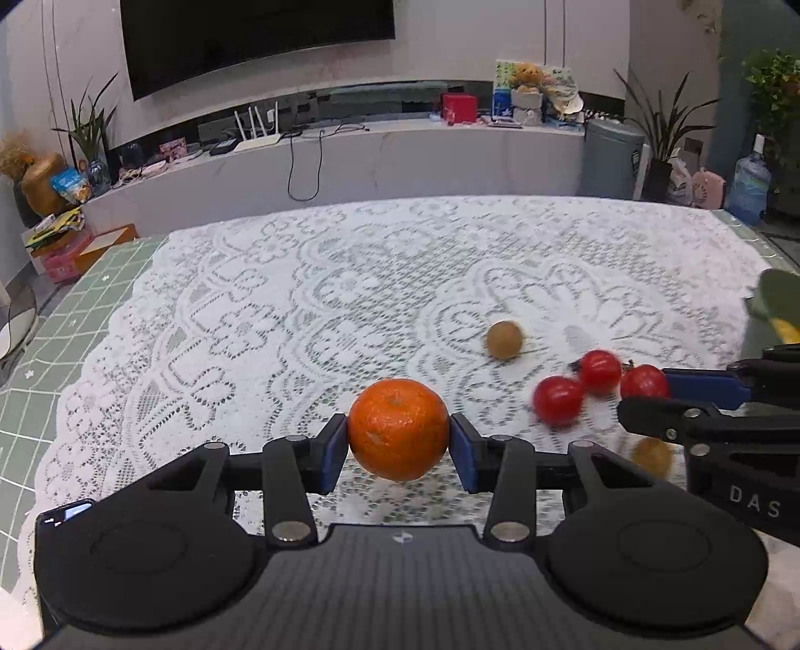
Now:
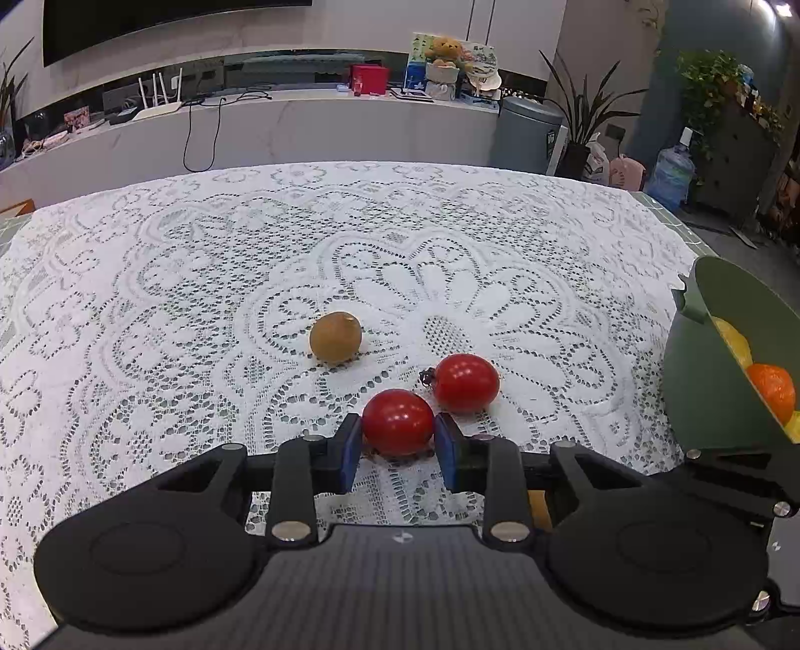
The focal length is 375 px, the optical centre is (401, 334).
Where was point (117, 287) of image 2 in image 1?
[295, 300]
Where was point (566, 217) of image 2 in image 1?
[660, 240]
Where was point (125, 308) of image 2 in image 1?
[309, 318]
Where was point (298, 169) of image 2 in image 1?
[433, 202]
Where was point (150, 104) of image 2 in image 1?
[249, 136]
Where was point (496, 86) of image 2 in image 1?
[579, 109]
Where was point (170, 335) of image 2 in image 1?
[361, 339]
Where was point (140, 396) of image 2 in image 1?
[344, 385]
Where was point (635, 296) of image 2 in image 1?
[719, 307]
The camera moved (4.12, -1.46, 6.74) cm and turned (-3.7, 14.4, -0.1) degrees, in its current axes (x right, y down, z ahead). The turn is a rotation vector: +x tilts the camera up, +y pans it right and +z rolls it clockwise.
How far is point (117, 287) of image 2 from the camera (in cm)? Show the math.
In image 1: (295, 300)
Lens distortion: too large to triangulate
Depth by eye ≈ 21.7 cm
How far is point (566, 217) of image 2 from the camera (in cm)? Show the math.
In image 1: (660, 240)
Lens distortion: too large to triangulate
Depth by eye ≈ 38.1 cm
